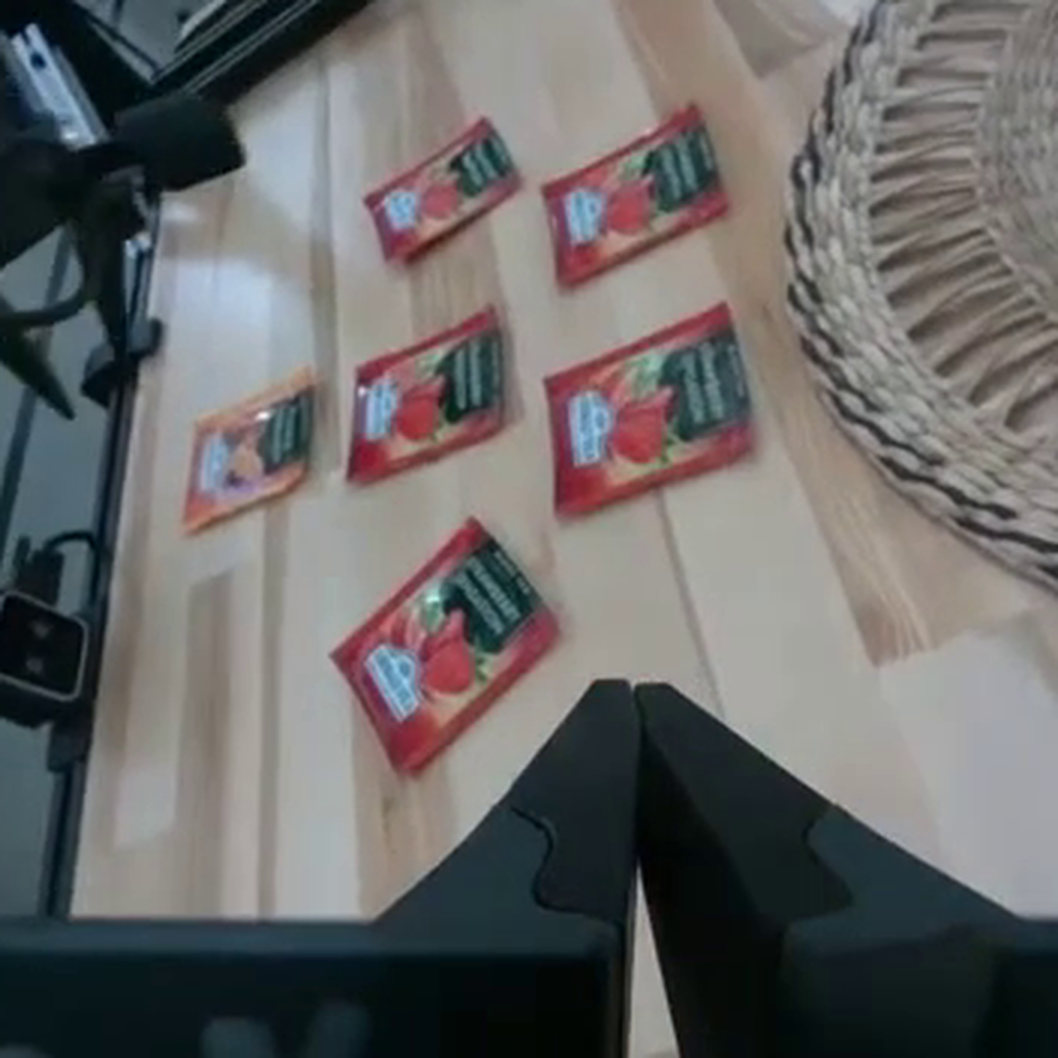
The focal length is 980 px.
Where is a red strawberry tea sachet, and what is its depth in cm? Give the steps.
Location: (464, 629)
Edge pixels: (371, 718), (521, 575)
Span in the image = √((521 - 371)² + (718 - 575)²) = 207 px
Actual span ≈ 7.3 cm
Distance = focal length × actual span / span in the image = 980 × 7.3 / 207 = 34.6 cm
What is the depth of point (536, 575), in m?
0.34
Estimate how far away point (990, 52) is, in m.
0.34
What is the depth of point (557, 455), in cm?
35.7
